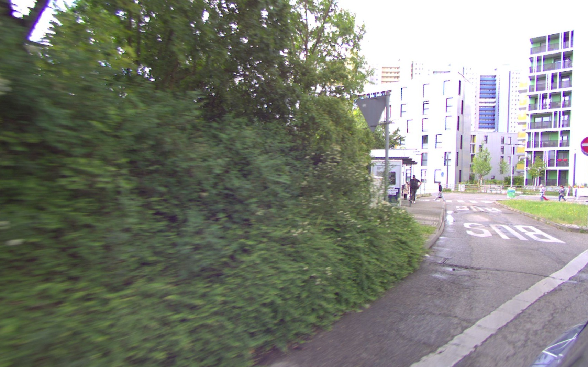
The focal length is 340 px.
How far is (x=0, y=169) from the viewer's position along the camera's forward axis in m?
2.28

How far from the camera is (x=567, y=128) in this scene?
5298 centimetres

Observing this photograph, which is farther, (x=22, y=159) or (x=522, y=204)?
(x=522, y=204)

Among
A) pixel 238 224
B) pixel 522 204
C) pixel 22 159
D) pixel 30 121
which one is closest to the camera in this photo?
pixel 30 121

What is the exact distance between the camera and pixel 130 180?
11.3 feet

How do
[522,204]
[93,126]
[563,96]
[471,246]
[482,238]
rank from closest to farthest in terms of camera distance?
[93,126], [471,246], [482,238], [522,204], [563,96]

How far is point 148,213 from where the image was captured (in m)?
3.24

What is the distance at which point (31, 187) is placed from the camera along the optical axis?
2.29m

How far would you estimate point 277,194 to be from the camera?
4875 mm

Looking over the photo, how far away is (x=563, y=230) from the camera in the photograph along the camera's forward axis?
36.9 feet

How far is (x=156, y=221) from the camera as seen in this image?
3.23m

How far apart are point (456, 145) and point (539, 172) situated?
12.3 m

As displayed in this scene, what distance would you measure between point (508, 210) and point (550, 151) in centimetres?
4329

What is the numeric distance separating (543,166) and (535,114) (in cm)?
842

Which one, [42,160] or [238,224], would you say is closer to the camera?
[42,160]

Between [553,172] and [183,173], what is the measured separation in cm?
6486

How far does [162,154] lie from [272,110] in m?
4.74

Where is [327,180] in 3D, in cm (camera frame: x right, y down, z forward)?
(48, -4, 501)

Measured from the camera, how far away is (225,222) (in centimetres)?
391

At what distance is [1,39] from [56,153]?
2.78 ft

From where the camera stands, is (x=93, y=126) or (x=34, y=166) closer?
(x=34, y=166)

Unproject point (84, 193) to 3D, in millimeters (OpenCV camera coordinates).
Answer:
(-1793, 87, 2843)

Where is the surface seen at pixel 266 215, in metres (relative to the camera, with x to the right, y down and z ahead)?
(-0.34, 0.38, 4.11)
